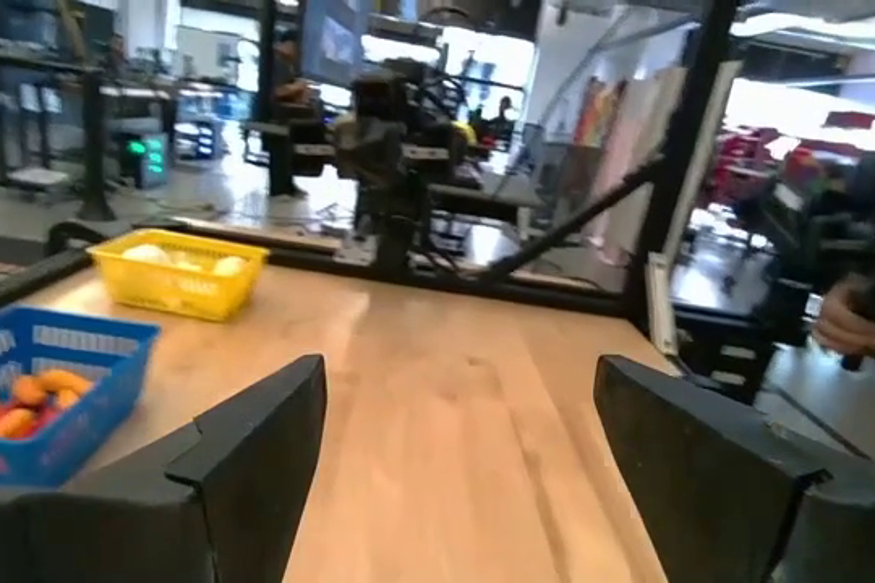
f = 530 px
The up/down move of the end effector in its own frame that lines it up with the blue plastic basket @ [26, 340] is 10.7 centimetres down.
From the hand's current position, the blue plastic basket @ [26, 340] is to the left.
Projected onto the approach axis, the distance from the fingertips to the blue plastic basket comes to 25.4 centimetres.
